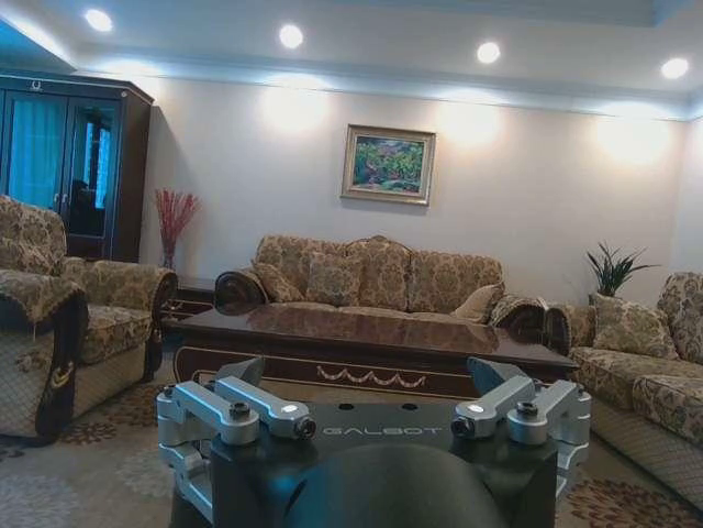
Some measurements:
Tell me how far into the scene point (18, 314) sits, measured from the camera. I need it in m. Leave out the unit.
1.510
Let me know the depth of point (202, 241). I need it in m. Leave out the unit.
3.948
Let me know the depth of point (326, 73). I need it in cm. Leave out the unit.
387.9
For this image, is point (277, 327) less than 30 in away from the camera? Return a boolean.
False
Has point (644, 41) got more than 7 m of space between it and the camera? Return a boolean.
False
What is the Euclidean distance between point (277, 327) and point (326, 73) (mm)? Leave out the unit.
2787
